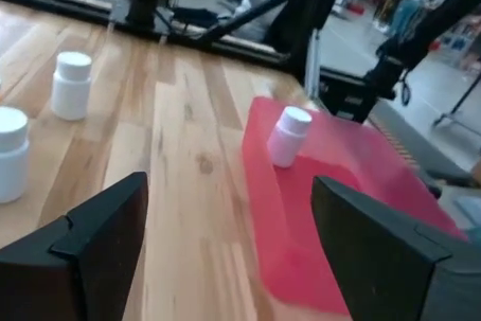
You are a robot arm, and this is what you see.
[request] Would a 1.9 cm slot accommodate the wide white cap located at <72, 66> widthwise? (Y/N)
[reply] N.
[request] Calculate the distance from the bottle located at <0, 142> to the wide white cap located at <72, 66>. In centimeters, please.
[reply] 14.4 cm.
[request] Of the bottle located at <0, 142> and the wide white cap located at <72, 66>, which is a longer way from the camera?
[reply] The wide white cap.
